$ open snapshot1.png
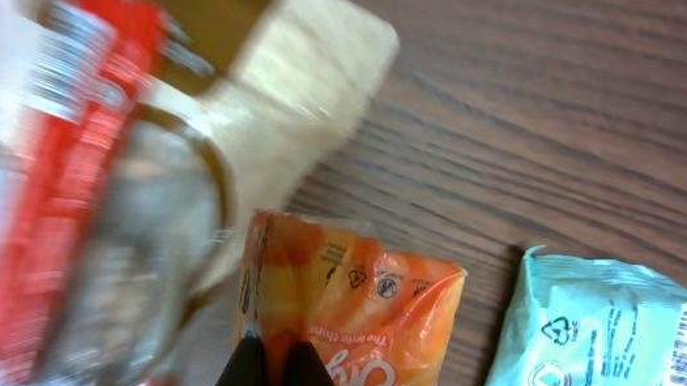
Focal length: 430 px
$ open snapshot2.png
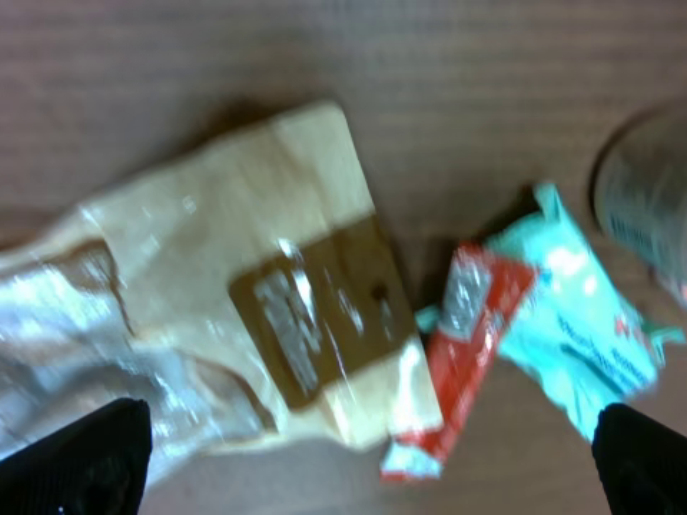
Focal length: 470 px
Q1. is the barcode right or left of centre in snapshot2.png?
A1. right

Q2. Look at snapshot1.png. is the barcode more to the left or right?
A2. left

